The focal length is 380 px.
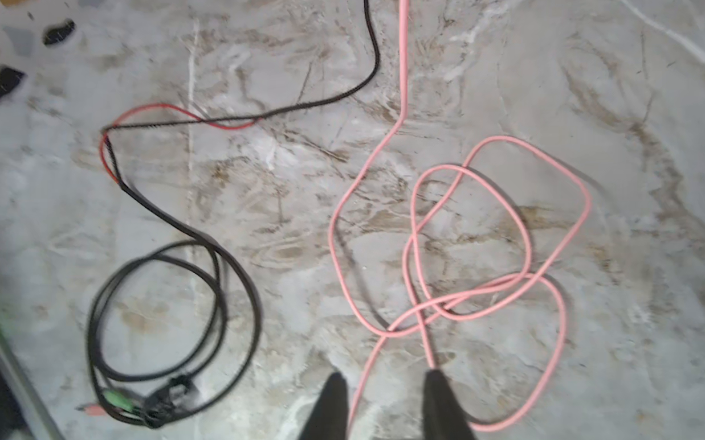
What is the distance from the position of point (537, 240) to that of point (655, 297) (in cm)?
9.1

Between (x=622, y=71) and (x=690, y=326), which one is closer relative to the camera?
(x=690, y=326)

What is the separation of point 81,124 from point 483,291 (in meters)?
0.490

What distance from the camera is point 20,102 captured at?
0.519 metres

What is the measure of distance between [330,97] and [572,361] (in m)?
0.312

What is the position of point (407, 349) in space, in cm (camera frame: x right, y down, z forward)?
(4.6, 9.7, 32.2)

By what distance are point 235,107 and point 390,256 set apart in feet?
0.777

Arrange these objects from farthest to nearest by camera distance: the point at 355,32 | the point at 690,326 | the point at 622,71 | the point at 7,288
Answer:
the point at 7,288 → the point at 355,32 → the point at 622,71 → the point at 690,326

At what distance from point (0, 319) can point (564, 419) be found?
0.529m

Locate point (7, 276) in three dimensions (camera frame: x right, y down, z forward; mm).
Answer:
(-360, 52, 447)

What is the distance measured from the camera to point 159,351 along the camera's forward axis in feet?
1.243

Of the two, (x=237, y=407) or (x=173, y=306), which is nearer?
(x=237, y=407)

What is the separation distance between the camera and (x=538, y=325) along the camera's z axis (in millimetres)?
299

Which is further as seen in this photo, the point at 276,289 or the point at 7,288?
the point at 7,288

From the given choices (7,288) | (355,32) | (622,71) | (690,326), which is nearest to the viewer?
(690,326)

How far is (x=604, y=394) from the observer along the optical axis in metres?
0.277

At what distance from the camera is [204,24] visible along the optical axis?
0.477 meters

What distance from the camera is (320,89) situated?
0.408 m

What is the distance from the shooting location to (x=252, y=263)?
1.235ft

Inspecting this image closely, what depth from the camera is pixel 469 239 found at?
0.329 meters

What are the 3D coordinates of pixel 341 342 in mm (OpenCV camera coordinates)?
(-7, 94, 337)

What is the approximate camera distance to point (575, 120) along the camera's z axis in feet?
1.075

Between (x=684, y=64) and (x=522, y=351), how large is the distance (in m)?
0.286
